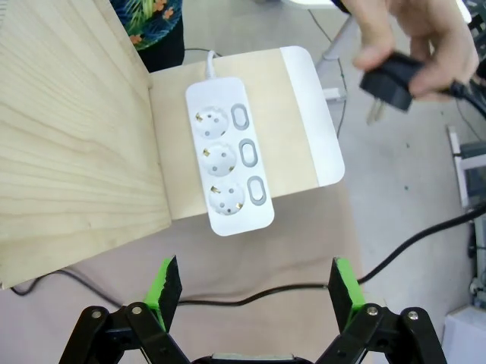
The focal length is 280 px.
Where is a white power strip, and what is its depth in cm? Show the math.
Pixel: (235, 186)
Opposite edges: (198, 161), (259, 148)
Size in pixels = sqrt((259 - 198)^2 + (161 - 148)^2) = 62 px
Physical size: about 6.7 cm
Depth = focal length * physical size / size in pixels = 280 * 6.7 / 62 = 30.3 cm
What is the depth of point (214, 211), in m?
0.289
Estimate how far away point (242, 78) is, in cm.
34.5
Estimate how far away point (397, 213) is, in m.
1.337
